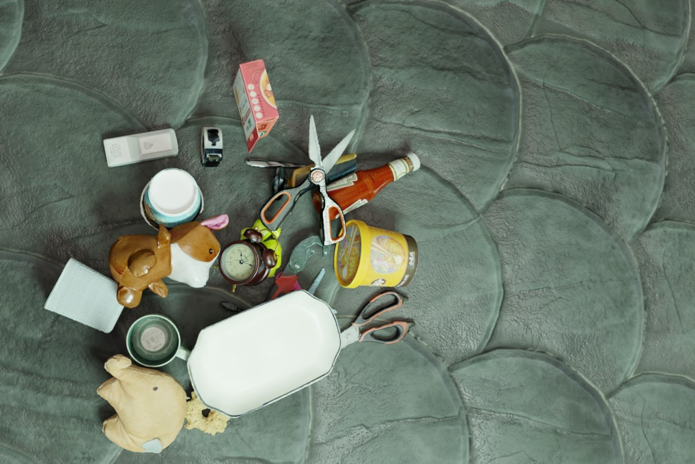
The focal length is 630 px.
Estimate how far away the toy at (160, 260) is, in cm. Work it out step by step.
Edge pixels: (108, 256), (228, 223)
True span ~ 20.1 cm
Span in the image = sqrt((228 - 108)**2 + (256 - 223)**2) = 124 px
Depth = focal length * true span / span in the image = 630 * 20.1 / 124 = 102.1 cm
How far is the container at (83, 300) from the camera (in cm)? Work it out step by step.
Edge pixels: (55, 282), (120, 315)
True span ~ 11.9 cm
Span in the image = sqrt((120 - 55)**2 + (315 - 282)**2) = 73 px
Depth = focal length * true span / span in the image = 630 * 11.9 / 73 = 102.7 cm
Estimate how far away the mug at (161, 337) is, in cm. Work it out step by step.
Edge pixels: (127, 350), (189, 350)
True span ~ 10.2 cm
Span in the image = 189 - 127 = 62 px
Depth = focal length * true span / span in the image = 630 * 10.2 / 62 = 103.6 cm
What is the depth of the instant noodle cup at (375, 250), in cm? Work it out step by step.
Edge pixels: (334, 253), (417, 253)
True span ~ 14.6 cm
Span in the image = 417 - 334 = 83 px
Depth = focal length * true span / span in the image = 630 * 14.6 / 83 = 110.8 cm
